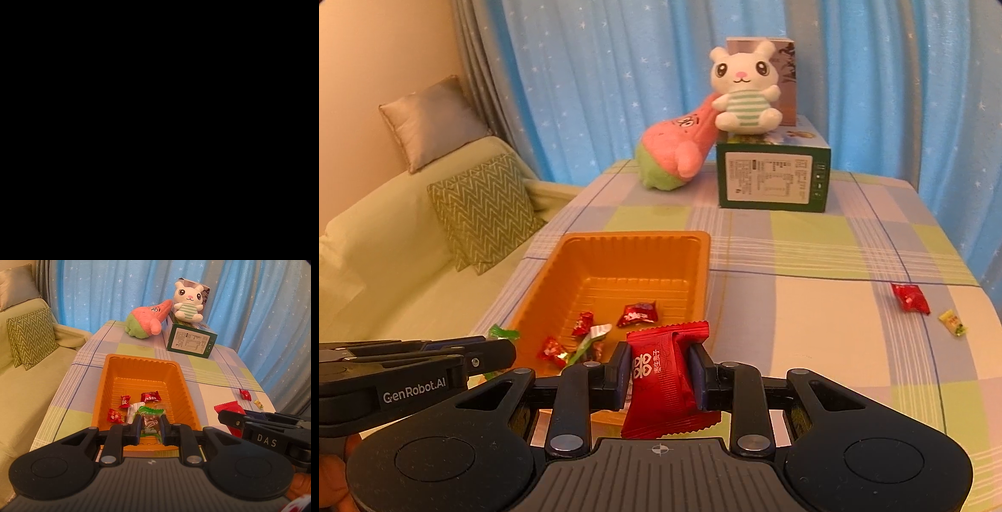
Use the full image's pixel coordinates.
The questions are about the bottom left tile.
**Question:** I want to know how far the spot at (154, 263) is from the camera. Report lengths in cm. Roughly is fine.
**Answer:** ~67 centimeters

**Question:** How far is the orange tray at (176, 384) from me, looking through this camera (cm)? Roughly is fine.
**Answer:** ~40 centimeters

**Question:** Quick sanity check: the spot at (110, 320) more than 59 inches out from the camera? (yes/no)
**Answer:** no

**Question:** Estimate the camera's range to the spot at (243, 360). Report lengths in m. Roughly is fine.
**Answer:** ~0.95 meters

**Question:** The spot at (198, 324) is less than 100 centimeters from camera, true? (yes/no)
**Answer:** yes

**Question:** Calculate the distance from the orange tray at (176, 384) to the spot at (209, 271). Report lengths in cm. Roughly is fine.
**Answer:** ~68 centimeters

